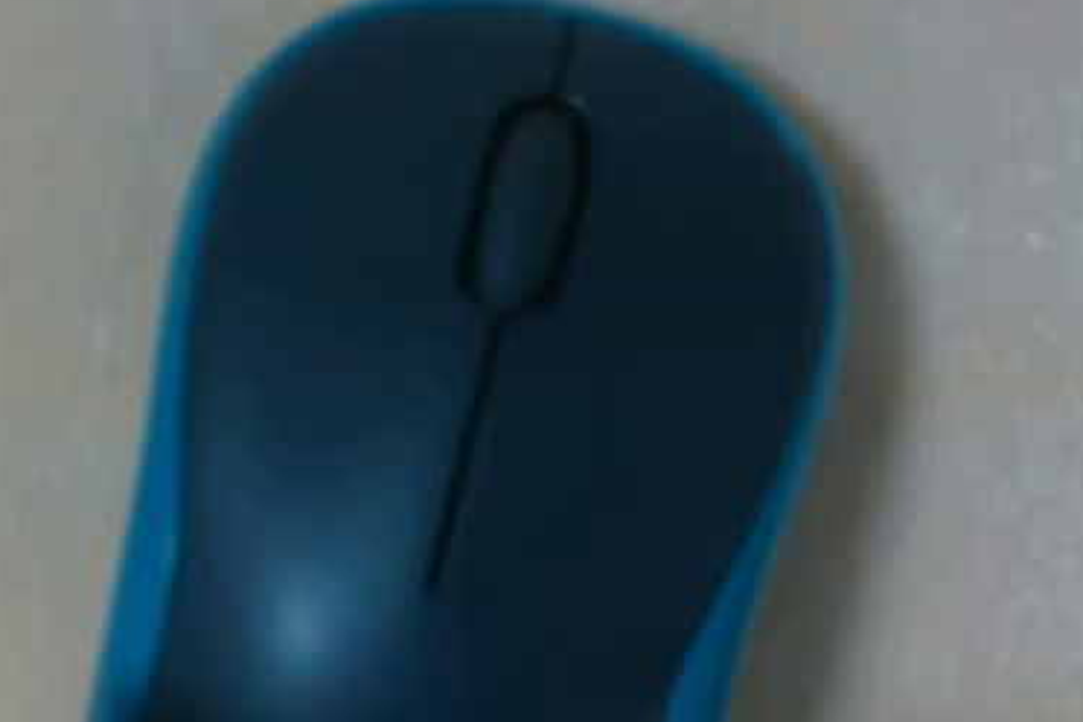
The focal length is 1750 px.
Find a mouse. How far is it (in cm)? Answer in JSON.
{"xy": [464, 522], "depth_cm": 14.8}
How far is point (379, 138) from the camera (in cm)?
15.8
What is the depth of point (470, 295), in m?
0.151
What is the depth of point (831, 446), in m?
0.183
